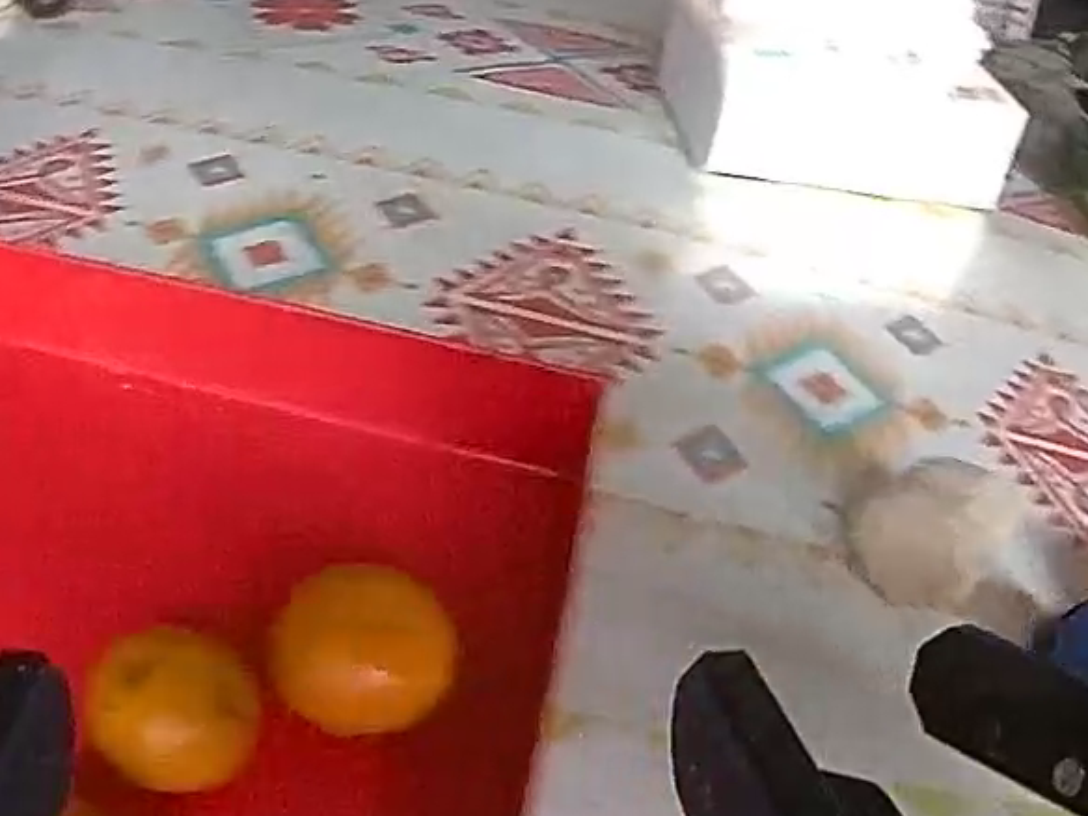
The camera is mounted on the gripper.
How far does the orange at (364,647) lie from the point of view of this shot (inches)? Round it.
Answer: about 9 inches
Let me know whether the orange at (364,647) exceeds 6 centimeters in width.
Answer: no
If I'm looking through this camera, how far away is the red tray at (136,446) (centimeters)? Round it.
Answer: about 30 centimeters
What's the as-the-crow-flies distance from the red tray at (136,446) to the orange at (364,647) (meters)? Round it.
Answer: about 0.10 meters
